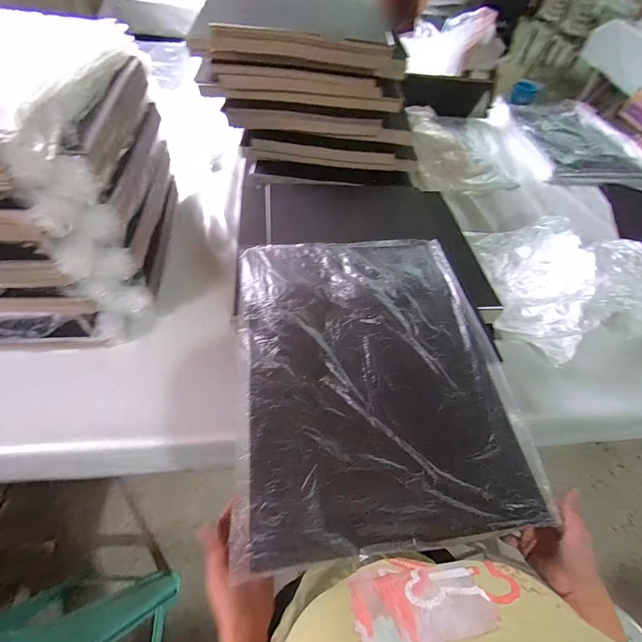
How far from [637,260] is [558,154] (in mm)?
570

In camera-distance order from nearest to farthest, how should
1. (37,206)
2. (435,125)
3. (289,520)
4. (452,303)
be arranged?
(289,520)
(37,206)
(452,303)
(435,125)

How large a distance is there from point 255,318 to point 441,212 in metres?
0.495

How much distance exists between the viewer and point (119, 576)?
3.096 ft

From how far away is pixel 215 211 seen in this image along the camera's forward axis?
2.768ft

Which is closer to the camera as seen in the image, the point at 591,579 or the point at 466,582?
the point at 466,582

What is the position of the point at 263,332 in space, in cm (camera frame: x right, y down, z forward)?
(-9.2, 1.8, 50.5)

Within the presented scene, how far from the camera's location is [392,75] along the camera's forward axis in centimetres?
73.6

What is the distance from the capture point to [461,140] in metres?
1.139

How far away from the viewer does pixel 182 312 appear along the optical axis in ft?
2.214

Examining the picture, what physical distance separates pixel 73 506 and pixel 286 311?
1212mm

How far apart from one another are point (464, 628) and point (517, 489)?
0.263 metres

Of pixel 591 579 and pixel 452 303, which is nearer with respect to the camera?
pixel 591 579

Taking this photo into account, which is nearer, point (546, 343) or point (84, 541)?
point (546, 343)

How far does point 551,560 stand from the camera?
40.3cm

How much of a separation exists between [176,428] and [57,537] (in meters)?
0.930

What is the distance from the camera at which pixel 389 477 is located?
0.416m

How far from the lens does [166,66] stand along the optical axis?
1.278 meters

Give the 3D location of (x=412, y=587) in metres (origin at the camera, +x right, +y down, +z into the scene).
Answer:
(0.072, 0.209, 0.249)

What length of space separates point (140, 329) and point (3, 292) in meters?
0.203

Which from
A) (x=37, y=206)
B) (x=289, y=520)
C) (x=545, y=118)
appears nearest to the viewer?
(x=289, y=520)

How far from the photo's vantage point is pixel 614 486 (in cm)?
129.7

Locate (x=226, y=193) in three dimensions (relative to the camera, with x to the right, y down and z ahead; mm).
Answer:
(-262, -353, 879)
